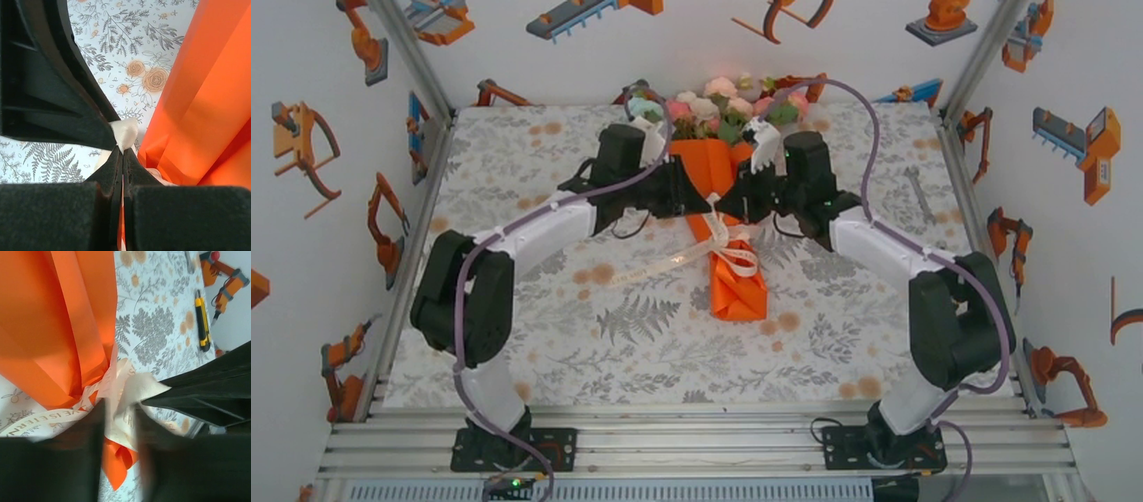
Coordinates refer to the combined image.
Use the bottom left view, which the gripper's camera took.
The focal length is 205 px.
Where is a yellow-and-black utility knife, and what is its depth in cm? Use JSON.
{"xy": [203, 313], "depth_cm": 53.3}
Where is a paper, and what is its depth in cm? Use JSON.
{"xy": [19, 319], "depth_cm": 15.7}
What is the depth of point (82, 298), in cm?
17.5
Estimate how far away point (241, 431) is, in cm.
16.1
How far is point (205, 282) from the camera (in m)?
0.62
